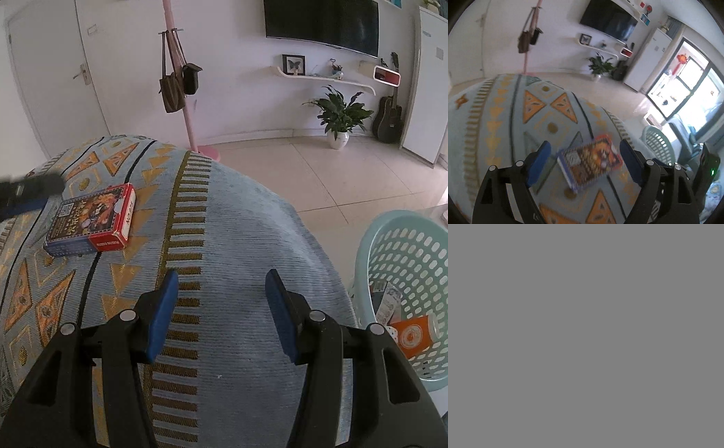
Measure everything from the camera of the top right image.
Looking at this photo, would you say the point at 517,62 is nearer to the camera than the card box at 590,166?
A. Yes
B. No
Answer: B
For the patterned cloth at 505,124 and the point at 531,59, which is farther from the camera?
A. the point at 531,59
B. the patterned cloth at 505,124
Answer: A
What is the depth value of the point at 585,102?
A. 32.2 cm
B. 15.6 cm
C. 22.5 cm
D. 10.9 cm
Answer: C
